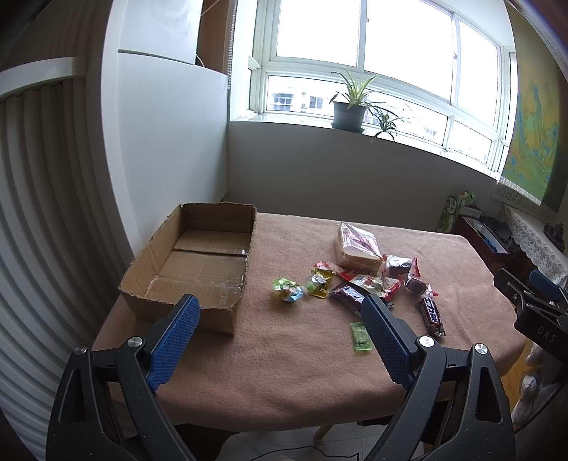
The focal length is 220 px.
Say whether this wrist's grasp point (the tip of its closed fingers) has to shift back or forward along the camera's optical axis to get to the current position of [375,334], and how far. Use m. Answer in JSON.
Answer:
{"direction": "back", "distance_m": 0.043}

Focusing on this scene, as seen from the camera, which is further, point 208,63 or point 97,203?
point 208,63

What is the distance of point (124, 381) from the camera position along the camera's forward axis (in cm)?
4.4

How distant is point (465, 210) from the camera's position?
0.785 metres

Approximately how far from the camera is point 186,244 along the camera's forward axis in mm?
402

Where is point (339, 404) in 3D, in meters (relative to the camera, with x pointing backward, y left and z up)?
(-0.186, -0.067, -0.191)

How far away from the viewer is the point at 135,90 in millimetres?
249

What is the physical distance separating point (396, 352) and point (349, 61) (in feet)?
5.724

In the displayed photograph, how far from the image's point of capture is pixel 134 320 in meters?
0.250

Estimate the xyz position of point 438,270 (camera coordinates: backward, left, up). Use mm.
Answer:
(-389, -353, -77)

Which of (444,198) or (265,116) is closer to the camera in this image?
(444,198)

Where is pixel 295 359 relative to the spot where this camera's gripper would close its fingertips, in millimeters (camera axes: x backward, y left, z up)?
(-106, -19, -116)

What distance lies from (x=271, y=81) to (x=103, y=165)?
1482 mm

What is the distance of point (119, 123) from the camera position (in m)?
0.240

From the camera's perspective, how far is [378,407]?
0.178 metres

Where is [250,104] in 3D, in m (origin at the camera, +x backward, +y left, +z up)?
(-1.310, 0.207, 0.913)

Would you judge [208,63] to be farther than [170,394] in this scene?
Yes

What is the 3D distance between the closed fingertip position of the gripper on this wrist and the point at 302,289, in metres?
0.203

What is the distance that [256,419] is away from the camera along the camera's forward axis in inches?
6.73

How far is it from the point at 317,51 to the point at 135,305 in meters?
1.723

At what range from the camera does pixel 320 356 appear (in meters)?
0.240

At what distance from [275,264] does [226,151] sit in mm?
656

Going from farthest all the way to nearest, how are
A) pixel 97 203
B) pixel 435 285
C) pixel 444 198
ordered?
pixel 444 198 → pixel 435 285 → pixel 97 203

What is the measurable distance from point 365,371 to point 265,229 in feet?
1.124

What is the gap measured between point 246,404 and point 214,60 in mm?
978

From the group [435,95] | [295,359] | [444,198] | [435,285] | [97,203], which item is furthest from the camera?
[435,95]

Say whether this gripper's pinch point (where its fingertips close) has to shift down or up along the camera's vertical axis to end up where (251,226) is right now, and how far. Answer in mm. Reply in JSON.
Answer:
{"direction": "up", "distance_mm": 54}
